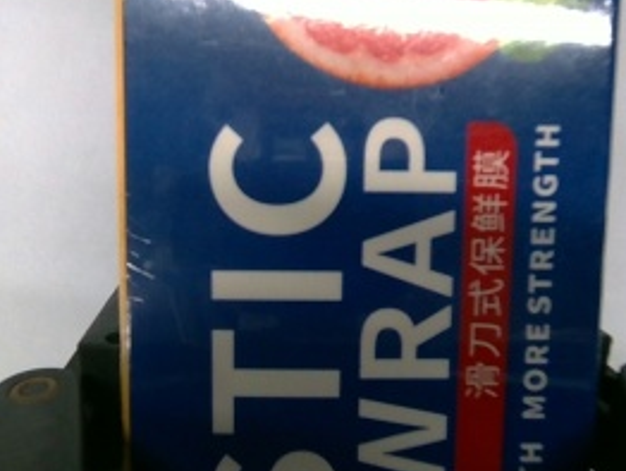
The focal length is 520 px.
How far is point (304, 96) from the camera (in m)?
0.06
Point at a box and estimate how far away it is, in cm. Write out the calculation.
Position in the image: (366, 204)
Opposite edges: (123, 251), (600, 251)
Size in pixels = 600 − 123 = 477 px
True size ≈ 6.0 cm
Depth = focal length × true size / size in pixels = 520 × 6.0 / 477 = 6.5 cm
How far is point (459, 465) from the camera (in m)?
0.07
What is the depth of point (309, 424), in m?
0.07
